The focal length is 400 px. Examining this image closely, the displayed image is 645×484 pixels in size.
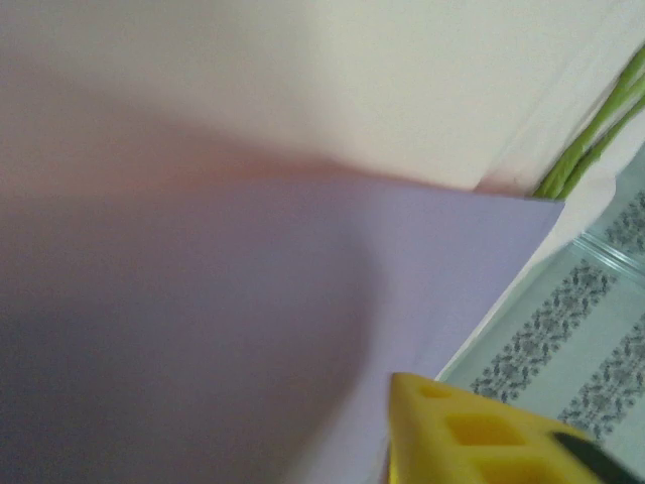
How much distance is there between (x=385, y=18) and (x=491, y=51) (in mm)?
40

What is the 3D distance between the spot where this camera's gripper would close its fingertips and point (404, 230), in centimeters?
4.5

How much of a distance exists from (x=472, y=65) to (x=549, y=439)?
2.83 inches

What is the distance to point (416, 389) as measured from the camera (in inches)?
3.17

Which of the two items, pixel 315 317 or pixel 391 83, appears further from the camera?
pixel 315 317

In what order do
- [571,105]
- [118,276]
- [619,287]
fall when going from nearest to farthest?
[118,276]
[571,105]
[619,287]

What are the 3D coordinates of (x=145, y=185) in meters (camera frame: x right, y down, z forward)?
(-0.020, -0.007, 0.048)

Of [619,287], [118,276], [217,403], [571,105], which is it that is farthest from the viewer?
[619,287]

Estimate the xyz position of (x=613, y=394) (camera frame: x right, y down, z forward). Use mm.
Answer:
(507, 255, 668)

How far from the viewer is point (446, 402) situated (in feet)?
0.243

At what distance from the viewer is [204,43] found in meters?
0.042

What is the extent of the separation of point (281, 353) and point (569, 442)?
0.181 ft

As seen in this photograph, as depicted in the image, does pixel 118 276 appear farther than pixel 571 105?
No

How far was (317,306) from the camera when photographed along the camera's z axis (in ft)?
0.295

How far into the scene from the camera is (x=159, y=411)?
7.1 cm

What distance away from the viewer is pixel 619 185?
0.645 m

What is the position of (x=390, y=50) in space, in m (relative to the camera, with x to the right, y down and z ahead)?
(0.012, -0.031, 0.063)

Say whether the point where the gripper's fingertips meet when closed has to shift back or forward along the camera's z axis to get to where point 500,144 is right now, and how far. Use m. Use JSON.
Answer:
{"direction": "forward", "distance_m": 0.031}

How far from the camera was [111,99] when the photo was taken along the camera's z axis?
0.128 ft

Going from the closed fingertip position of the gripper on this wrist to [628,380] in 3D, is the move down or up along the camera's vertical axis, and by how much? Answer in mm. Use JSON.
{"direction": "down", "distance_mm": 198}

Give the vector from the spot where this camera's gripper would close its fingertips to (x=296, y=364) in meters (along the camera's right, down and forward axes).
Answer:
(-0.005, -0.006, 0.000)

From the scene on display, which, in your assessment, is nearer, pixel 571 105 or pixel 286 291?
pixel 286 291

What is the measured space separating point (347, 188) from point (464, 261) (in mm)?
80

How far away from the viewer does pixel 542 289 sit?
769 mm

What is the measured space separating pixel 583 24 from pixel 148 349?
0.140 m

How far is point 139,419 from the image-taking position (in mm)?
68
